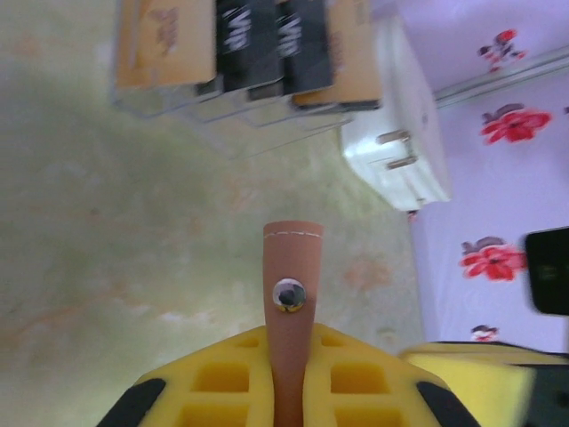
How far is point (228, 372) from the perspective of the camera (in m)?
0.070

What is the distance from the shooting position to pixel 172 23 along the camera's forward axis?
7.77 inches

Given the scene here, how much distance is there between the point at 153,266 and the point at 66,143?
0.246 ft

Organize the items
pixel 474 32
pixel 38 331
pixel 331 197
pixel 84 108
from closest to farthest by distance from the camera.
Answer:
pixel 38 331, pixel 84 108, pixel 331 197, pixel 474 32

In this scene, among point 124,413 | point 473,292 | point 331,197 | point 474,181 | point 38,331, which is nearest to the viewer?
point 124,413

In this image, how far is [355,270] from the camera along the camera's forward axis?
1.402ft

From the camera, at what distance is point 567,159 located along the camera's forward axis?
633 mm

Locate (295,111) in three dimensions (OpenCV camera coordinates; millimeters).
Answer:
(7, -61, 212)

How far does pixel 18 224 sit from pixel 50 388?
6.8 cm

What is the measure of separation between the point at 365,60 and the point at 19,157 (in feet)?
0.635

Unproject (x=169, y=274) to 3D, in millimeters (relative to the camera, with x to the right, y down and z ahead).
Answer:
(-66, 35, 200)

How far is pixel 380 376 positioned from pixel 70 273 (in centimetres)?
14.5

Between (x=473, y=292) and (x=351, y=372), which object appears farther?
(x=473, y=292)

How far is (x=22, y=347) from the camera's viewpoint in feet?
0.445

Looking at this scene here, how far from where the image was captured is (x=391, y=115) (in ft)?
1.406

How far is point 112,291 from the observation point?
0.170 metres

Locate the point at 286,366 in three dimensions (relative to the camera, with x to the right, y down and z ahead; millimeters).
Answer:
(0, 29, 66)

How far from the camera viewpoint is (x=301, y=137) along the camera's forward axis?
1.224ft

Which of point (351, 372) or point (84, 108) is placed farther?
point (84, 108)

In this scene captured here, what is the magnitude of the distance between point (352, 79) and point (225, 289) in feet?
0.520

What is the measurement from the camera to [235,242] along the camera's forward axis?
0.828 feet

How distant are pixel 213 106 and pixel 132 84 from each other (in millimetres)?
78

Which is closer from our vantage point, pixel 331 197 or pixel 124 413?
pixel 124 413
